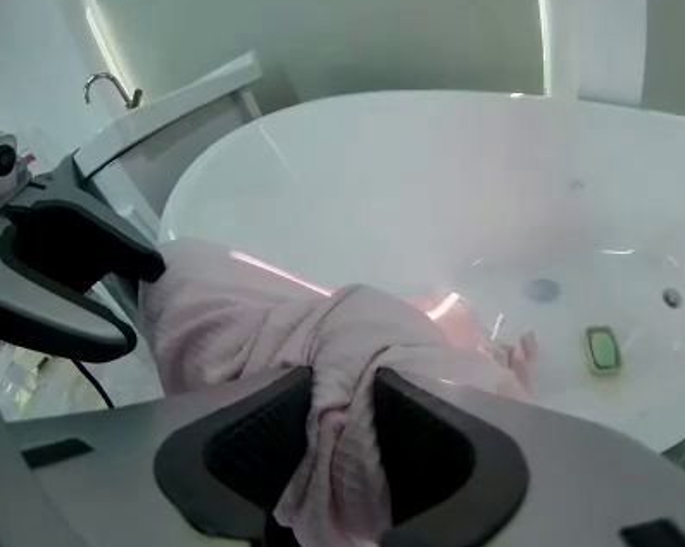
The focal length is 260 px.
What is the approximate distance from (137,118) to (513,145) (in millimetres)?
766

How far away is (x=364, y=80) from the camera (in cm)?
66.0

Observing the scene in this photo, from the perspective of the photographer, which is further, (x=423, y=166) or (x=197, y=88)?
(x=423, y=166)

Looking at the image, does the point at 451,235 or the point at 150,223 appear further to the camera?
the point at 451,235

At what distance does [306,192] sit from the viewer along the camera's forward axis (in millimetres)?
482

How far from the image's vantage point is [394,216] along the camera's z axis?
1.971 ft

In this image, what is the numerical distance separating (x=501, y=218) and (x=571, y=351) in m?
0.369

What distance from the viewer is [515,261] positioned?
0.635 m

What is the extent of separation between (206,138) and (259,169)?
22.3 centimetres

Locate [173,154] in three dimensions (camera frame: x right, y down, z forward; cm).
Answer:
(-32.2, -21.8, 41.6)

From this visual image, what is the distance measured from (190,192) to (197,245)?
15.3 cm

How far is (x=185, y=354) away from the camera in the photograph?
13.7 cm

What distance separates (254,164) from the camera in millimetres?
395

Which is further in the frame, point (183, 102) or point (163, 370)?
point (183, 102)

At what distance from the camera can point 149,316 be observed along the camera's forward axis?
153 millimetres

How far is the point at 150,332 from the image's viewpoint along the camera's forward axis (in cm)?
15.0

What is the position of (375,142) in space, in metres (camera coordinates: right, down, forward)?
(0.073, -0.291, 0.536)
